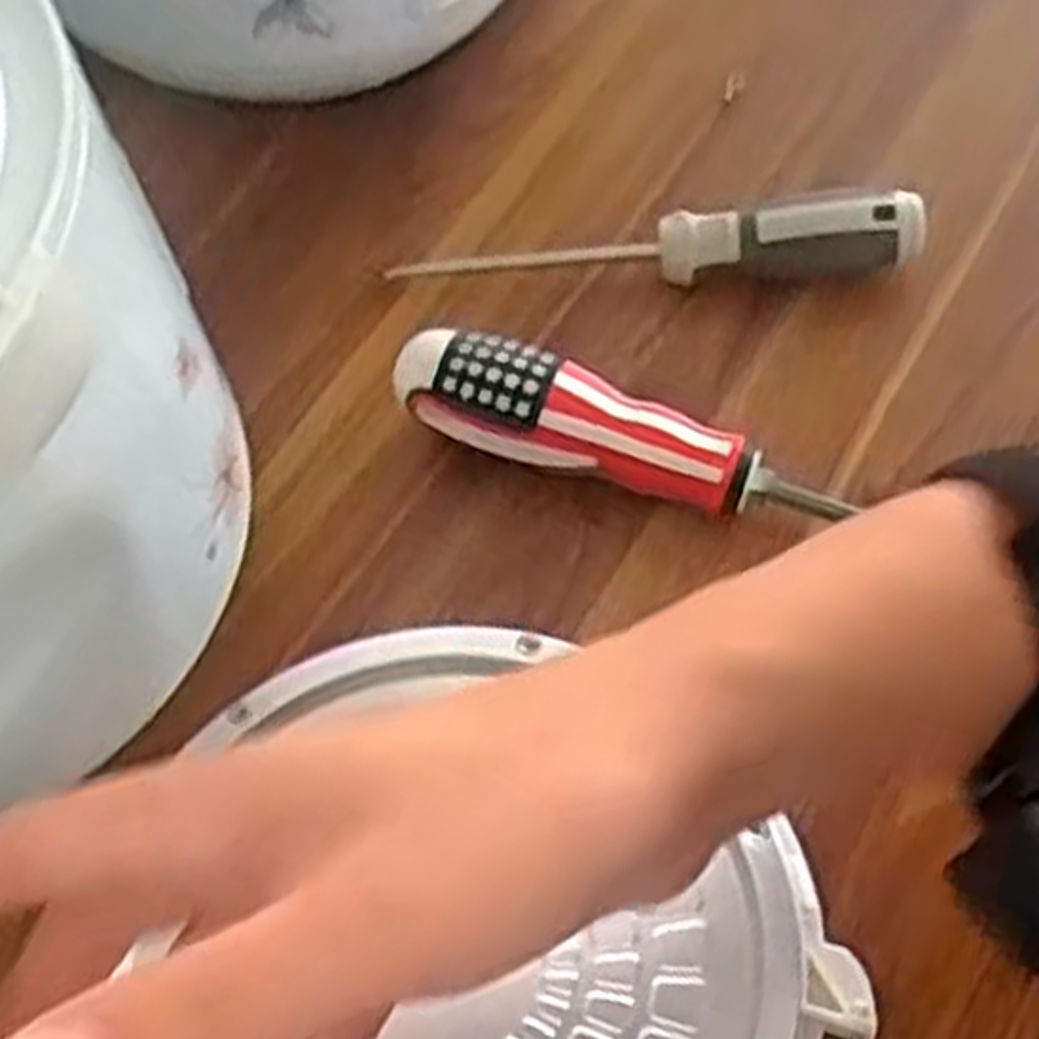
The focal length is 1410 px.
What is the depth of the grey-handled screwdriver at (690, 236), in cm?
47.0
